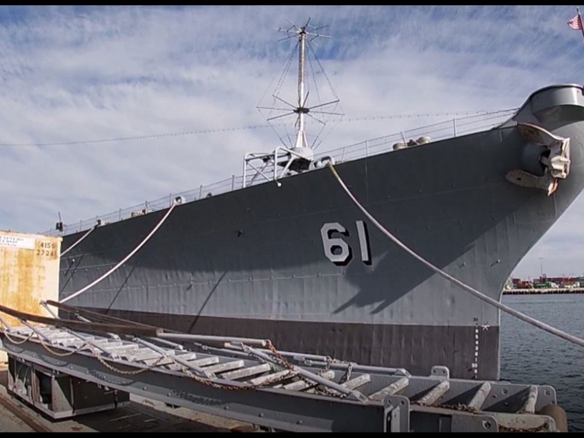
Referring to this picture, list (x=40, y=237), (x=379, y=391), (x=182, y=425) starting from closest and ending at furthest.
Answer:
(x=379, y=391) < (x=182, y=425) < (x=40, y=237)

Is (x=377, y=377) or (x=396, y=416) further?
(x=377, y=377)

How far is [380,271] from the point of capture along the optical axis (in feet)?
30.9

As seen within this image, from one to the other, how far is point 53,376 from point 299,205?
5.93 meters

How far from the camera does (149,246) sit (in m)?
14.6

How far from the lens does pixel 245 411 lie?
13.5 ft

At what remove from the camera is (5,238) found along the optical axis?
9507 millimetres

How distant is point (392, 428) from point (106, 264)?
15.3 metres

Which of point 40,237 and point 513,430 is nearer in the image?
point 513,430

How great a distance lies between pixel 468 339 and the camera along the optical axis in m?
8.52

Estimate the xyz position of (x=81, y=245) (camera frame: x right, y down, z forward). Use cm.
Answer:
(-751, 97, 1807)

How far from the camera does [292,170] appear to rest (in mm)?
13870

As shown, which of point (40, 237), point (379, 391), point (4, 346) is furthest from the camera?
point (40, 237)

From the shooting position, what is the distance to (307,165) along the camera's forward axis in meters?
13.9

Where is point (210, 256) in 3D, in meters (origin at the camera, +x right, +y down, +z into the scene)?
(-2.07, 0.97, 12.59)

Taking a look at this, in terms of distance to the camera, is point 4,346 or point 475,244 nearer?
point 4,346

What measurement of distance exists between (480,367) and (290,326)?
408 centimetres

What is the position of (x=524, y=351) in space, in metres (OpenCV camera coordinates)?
(8.78, 5.03, 17.86)

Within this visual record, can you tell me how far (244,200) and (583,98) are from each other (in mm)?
7241

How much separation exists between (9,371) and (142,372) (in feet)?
10.5

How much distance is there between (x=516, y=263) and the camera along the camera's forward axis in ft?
27.4

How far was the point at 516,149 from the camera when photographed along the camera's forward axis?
8.04m

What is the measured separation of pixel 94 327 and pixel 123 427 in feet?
3.87
